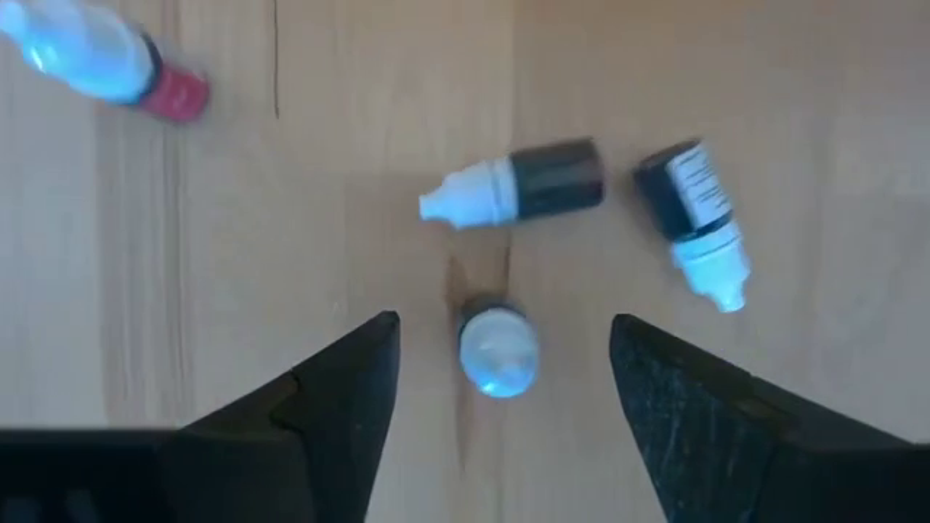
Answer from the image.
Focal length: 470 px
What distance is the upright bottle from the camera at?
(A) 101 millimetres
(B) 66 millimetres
A
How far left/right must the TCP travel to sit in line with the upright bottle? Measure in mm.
3 millimetres left
